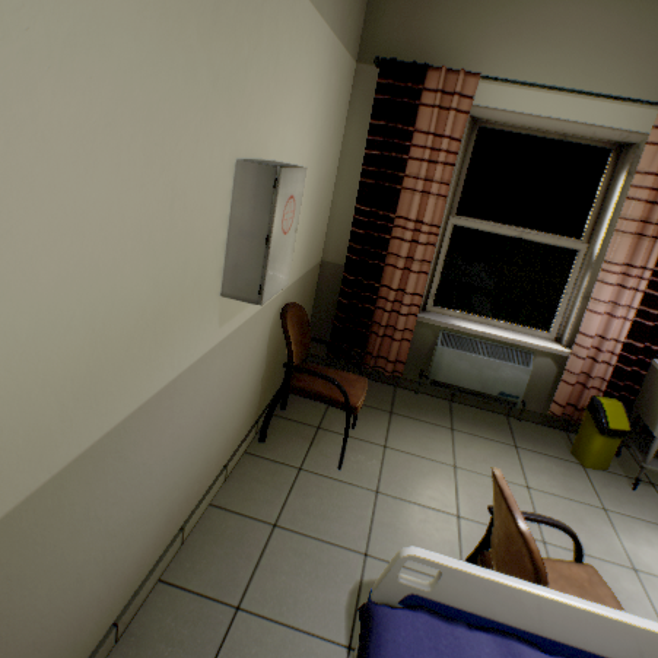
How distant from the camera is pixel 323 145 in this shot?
3161mm

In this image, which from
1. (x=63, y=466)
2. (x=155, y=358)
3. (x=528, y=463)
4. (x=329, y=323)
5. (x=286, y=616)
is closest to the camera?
(x=63, y=466)

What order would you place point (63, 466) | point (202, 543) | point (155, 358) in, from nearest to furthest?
point (63, 466) → point (155, 358) → point (202, 543)

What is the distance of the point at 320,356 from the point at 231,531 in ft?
6.94

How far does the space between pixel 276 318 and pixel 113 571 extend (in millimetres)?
1712

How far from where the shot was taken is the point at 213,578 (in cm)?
222

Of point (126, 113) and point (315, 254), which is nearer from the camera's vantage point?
point (126, 113)

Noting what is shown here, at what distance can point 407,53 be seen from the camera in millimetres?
3429

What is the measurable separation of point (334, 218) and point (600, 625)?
3.20 metres

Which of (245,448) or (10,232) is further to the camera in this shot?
(245,448)

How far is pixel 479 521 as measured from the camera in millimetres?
2889

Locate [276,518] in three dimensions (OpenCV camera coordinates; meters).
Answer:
(-0.29, 1.02, 2.62)

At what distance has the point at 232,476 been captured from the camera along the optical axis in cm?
286

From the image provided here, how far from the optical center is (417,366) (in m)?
4.24

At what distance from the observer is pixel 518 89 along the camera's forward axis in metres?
3.36

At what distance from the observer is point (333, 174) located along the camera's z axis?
372 centimetres

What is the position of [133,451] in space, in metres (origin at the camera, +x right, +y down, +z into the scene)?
(-0.68, 0.42, 1.66)

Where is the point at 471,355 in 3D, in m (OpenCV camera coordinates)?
(1.21, 0.21, 3.97)

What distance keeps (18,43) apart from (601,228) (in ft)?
12.7

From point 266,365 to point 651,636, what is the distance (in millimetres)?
2293

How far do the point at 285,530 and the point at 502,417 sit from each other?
2387mm

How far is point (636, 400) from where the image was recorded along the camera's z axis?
145 inches

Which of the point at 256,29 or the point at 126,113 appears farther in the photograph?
the point at 256,29
